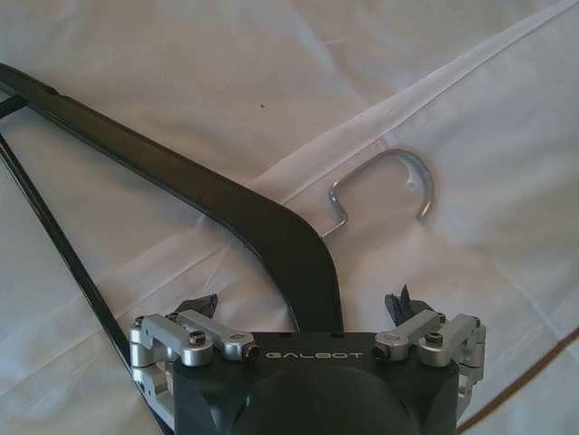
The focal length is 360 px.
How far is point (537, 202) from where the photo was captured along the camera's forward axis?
0.795ft

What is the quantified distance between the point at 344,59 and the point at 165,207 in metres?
0.17

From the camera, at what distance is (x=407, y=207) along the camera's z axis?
24.5 centimetres

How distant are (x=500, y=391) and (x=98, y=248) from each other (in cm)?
27.2

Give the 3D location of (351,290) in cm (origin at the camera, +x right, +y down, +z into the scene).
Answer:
(4.3, 4.7, 23.2)

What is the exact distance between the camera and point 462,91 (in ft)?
0.85

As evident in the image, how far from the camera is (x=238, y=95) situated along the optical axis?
10.13 inches

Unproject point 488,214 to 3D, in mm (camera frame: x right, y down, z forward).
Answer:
(139, -3, 241)

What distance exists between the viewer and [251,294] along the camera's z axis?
228 millimetres

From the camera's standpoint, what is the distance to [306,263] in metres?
0.23

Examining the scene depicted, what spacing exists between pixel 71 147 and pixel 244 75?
0.13m

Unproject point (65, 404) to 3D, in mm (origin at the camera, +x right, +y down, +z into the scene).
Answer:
(-129, 109, 206)

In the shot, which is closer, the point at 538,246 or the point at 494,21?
the point at 538,246

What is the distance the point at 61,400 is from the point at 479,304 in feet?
0.87

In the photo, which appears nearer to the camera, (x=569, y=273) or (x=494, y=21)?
(x=569, y=273)

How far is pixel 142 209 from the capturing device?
0.24 m

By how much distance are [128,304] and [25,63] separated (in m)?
0.18

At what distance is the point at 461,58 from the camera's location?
27.1cm

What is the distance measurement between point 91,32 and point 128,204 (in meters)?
0.13

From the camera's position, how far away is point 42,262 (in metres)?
0.22
